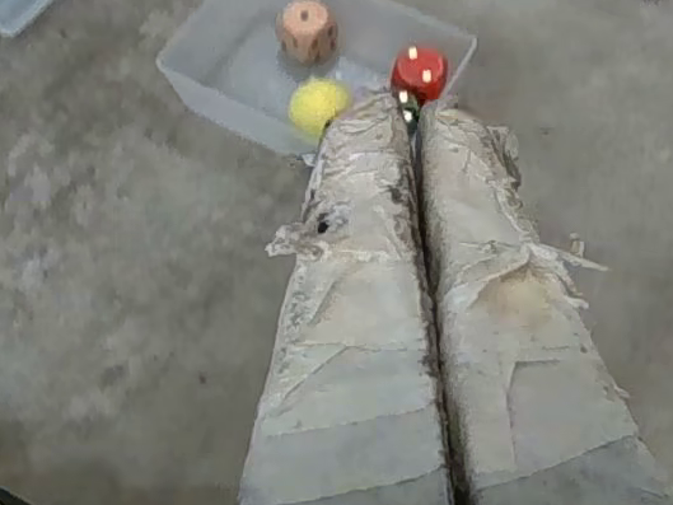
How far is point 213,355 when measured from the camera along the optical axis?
73.8cm

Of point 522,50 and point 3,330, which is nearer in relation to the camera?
point 3,330

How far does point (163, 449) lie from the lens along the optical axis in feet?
2.32

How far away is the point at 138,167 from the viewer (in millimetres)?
821

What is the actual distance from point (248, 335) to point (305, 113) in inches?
8.32

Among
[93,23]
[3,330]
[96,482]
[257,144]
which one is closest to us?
[96,482]

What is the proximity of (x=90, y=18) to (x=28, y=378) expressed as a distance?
1.345 ft

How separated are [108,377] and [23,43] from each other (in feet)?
1.33

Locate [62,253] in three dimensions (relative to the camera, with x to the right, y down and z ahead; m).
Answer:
(-0.263, 0.000, 0.786)

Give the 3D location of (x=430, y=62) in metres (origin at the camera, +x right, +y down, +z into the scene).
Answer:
(0.091, -0.186, 0.788)

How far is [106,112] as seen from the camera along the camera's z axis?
0.85 meters

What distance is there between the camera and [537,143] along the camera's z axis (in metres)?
0.81

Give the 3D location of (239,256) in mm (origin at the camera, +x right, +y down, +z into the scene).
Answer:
(-92, 2, 776)

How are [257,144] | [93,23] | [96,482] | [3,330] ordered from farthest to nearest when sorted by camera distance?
[93,23], [257,144], [3,330], [96,482]

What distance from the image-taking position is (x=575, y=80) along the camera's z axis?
83.4 cm

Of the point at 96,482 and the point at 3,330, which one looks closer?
the point at 96,482

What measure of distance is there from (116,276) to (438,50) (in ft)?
1.25

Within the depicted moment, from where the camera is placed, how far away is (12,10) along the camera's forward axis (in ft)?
2.99

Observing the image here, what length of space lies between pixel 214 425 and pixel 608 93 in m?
0.51

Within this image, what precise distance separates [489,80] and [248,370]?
1.258 feet

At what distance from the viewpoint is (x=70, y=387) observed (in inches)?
28.92

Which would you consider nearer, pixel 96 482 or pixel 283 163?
pixel 96 482

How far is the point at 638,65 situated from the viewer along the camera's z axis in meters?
0.84
